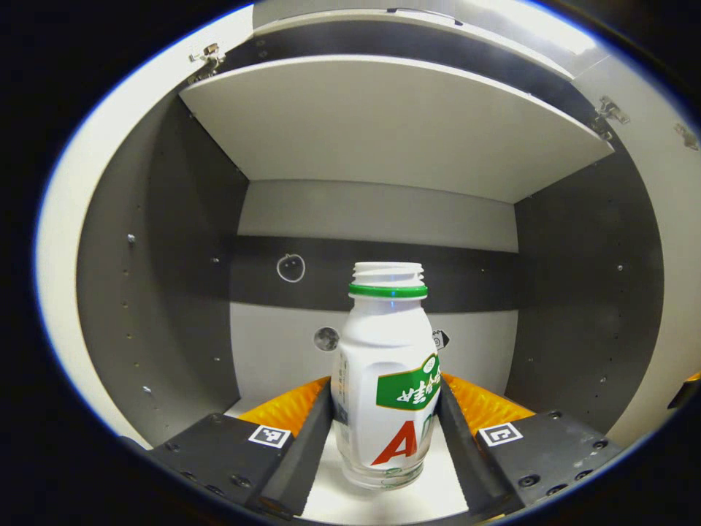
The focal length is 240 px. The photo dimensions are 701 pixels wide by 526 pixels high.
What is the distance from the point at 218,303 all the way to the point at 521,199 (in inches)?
21.89

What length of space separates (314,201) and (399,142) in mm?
179

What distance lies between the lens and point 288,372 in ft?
1.096

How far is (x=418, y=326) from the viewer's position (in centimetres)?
10.1

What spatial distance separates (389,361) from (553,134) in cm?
30.3

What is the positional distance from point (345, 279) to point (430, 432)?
0.271 m

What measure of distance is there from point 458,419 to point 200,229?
32.8 cm

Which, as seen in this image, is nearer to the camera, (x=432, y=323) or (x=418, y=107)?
(x=418, y=107)

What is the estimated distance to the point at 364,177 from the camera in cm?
35.3

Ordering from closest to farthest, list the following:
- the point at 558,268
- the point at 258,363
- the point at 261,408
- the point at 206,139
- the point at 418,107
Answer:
the point at 261,408 → the point at 418,107 → the point at 206,139 → the point at 558,268 → the point at 258,363

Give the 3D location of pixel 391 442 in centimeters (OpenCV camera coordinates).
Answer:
(1.7, 11.0, 8.9)

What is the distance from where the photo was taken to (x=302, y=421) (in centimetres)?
8.4

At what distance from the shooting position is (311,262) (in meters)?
0.354

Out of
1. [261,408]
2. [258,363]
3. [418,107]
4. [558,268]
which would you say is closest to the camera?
[261,408]

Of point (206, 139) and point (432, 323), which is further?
point (432, 323)

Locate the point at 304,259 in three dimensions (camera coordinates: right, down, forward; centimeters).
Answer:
(-7.2, -0.6, 35.5)

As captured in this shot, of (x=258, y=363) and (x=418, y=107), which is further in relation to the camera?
(x=258, y=363)

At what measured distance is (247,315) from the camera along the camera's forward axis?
34.6 centimetres

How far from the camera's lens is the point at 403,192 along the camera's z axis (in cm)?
37.1

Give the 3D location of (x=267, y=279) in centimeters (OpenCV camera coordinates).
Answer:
(-13.1, 2.9, 35.2)

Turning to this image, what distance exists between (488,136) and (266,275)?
14.84 inches

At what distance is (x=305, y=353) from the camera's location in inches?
13.28

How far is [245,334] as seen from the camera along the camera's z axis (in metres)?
0.342
